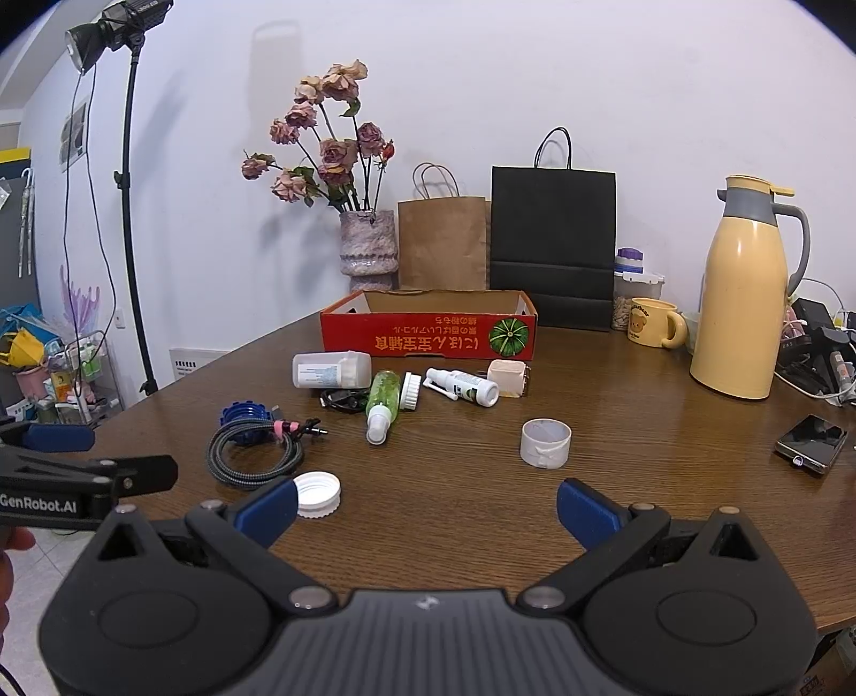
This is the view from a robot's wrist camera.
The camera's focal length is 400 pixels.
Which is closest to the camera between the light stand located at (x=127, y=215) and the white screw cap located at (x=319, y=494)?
The white screw cap, I think.
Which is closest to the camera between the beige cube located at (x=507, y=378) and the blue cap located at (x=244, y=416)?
The blue cap, I think.
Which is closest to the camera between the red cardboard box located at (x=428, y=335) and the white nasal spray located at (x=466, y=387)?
The white nasal spray, I think.
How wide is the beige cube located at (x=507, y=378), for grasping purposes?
4.9 centimeters wide.
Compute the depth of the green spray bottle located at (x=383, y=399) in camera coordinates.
40.3 centimeters or so.
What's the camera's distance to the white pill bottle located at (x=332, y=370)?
Roughly 44.8 centimeters.
